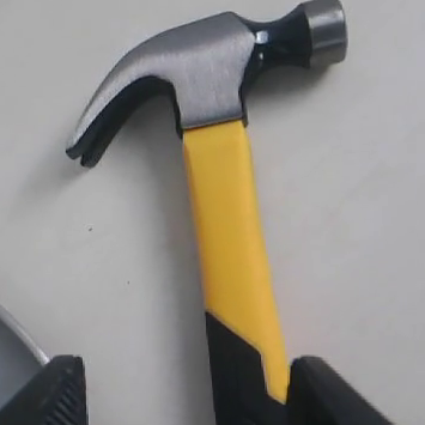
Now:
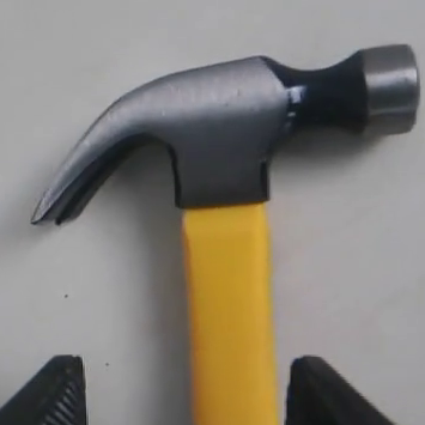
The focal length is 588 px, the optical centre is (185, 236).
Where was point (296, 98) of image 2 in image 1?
[260, 40]
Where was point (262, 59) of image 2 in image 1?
[231, 13]
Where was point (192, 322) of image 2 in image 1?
[197, 219]
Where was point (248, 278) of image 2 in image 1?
[238, 177]
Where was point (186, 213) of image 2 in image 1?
[185, 134]
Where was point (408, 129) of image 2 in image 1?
[343, 58]
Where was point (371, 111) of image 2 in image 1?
[314, 45]
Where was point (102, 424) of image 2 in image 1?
[127, 335]
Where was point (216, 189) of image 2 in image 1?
[207, 112]
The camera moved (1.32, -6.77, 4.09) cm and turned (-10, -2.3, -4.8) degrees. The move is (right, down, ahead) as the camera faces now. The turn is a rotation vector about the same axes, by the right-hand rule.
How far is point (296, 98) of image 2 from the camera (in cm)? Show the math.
Same point in image 1: (260, 40)
Lens distortion: small
With the camera's turn undone = (260, 40) rotated by (10, 2.3, 4.8) degrees = (313, -75)
Parallax in y = -75 − 98 = -173 px
Pixels from centre = -75 − 236 = -311 px
Depth = (focal length × move down − pixels from centre × move ahead) / parallax = (588 × (-6.77) − (-311) × 4.09) / (-173) = (-3980.76 − (-1271.99)) / (-173) = -2708.77 / (-173) = 15.7 cm
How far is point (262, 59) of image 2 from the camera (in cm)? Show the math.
Same point in image 1: (231, 13)
Lens distortion: small
With the camera's turn undone = (231, 13) rotated by (10, 2.3, 4.8) degrees = (285, -109)
Parallax in y = -109 − 59 = -168 px
Pixels from centre = -109 − 236 = -345 px
Depth = (focal length × move down − pixels from centre × move ahead) / parallax = (588 × (-6.77) − (-345) × 4.09) / (-168) = (-3980.76 − (-1411.05)) / (-168) = -2569.71 / (-168) = 15.3 cm
